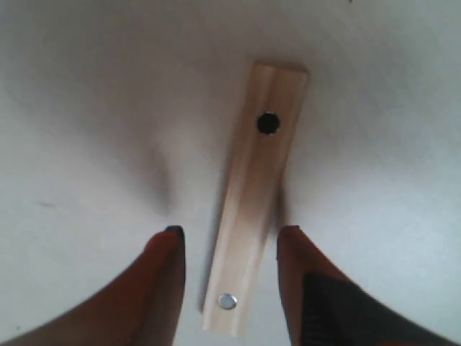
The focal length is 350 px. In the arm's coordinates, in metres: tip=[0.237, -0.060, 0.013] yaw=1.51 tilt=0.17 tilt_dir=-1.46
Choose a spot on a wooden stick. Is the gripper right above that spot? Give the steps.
Wooden stick: at (276, 93)
Spot straight below the gripper: (239, 228)
Offset right in the image ≈ 0.011 m
Offset up in the image ≈ 0.051 m
Image right, in the arm's axes = (cos(yaw), sin(yaw)) = (cos(1.51), sin(1.51)) = (0.061, 0.998)
Image up, in the arm's axes = (-sin(yaw), cos(yaw)) = (-0.998, 0.061)
Move = offset right × image right + offset up × image up = 0.011 × (0.061, 0.998) + 0.051 × (-0.998, 0.061) = (-0.050, 0.014) m
Target = tip + move = (0.237, -0.060) + (-0.050, 0.014) = (0.187, -0.046) m
Distance to move = √((-0.050)² + 0.014²) = 0.052 m
Lined up (within 0.02 m)? 0.052 ≥ 0.02, so no
